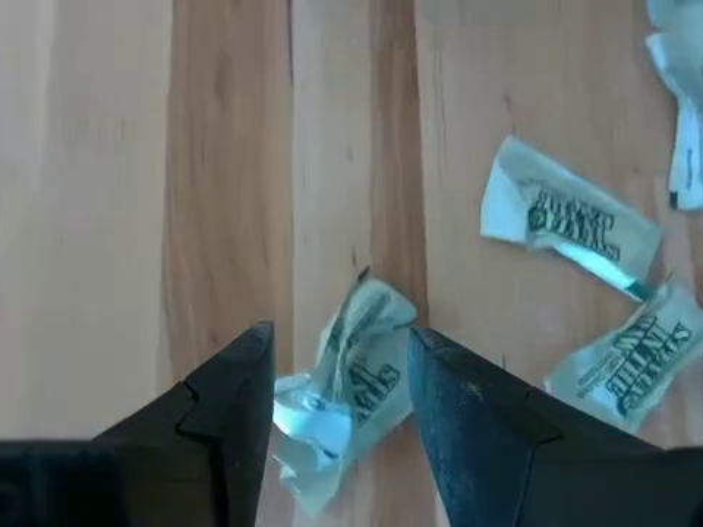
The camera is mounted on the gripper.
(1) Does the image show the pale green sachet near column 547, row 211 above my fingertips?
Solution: yes
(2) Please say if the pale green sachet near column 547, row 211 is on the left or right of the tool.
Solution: right
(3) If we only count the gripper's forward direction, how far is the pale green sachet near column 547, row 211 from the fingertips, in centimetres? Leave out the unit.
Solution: 5.3
